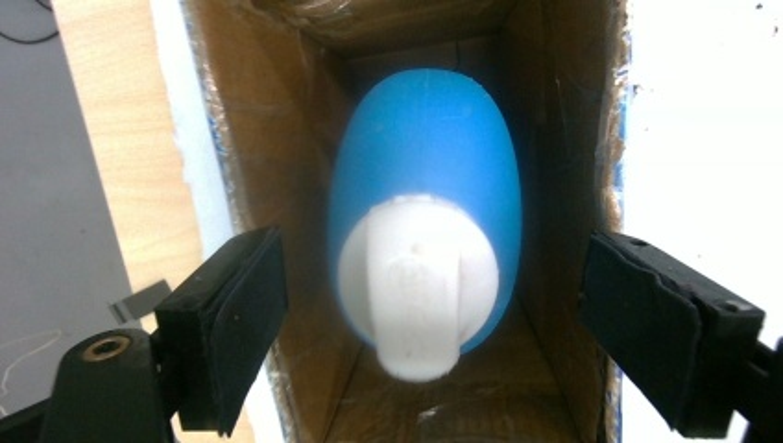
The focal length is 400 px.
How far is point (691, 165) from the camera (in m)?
0.248
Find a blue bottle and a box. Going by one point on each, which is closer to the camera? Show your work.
Blue bottle: at (425, 198), depth ≈ 8.3 cm
Box: at (292, 56), depth ≈ 15.6 cm
Depths: 8.3 < 15.6
Closer: blue bottle
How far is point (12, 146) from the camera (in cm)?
101.5
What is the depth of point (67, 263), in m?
1.065
